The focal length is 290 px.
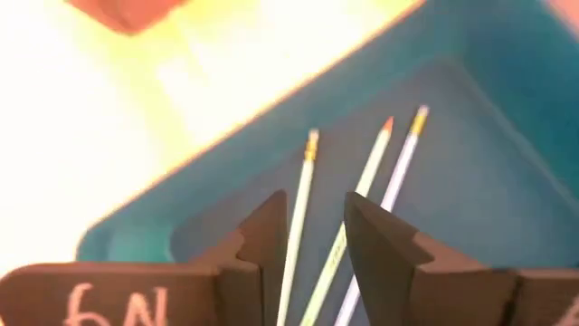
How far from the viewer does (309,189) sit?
0.200 meters

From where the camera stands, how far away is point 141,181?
8.63 inches

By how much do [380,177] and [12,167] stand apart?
0.947 feet

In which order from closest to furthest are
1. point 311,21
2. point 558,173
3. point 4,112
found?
1. point 558,173
2. point 311,21
3. point 4,112

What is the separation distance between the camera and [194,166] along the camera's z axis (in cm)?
15.8

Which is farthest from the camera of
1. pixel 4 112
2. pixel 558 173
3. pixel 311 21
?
pixel 4 112

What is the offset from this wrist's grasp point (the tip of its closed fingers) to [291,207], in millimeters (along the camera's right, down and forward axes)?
(-9, 12, 90)

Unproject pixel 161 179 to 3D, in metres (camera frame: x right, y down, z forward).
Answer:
(-0.066, 0.009, 0.150)

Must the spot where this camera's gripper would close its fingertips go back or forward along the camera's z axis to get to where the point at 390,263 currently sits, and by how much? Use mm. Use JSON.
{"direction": "back", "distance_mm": 39}

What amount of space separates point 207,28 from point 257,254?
0.705ft

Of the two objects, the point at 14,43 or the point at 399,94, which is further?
the point at 14,43

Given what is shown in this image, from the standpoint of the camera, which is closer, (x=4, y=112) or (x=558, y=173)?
(x=558, y=173)

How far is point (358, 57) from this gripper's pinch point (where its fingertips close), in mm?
91

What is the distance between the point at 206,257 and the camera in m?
0.061

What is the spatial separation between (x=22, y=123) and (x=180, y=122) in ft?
0.462

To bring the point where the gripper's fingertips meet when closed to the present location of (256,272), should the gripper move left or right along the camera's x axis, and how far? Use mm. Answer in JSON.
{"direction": "left", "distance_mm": 17}

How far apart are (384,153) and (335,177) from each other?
0.036 meters

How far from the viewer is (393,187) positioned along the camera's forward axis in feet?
0.630

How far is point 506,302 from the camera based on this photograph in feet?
0.126

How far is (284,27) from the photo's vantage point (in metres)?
0.220

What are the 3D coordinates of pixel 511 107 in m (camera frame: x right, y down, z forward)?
(0.137, -0.034, 0.179)

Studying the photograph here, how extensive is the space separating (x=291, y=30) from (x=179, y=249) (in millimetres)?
178

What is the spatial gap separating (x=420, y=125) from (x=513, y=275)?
17.1 cm

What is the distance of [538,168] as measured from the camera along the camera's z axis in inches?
7.15

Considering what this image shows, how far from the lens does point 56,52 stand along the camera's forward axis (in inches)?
9.68

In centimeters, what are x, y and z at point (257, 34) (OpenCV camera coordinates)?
(-2.5, -9.6, 22.2)

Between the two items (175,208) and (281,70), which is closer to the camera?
(175,208)
